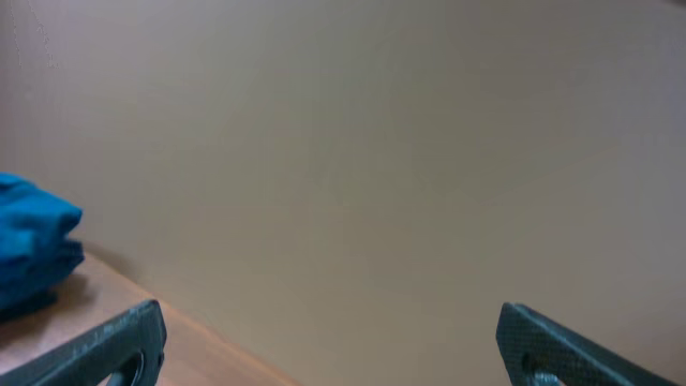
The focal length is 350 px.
Seen from the camera, of pixel <405, 329> and pixel <488, 122> the further one is pixel <405, 329>.
The range from the camera to pixel <393, 204> is 52.4 cm.
The camera is separated from pixel <392, 110> by 50.0 cm.
Pixel <130, 69> sits 62.7 cm from the camera.
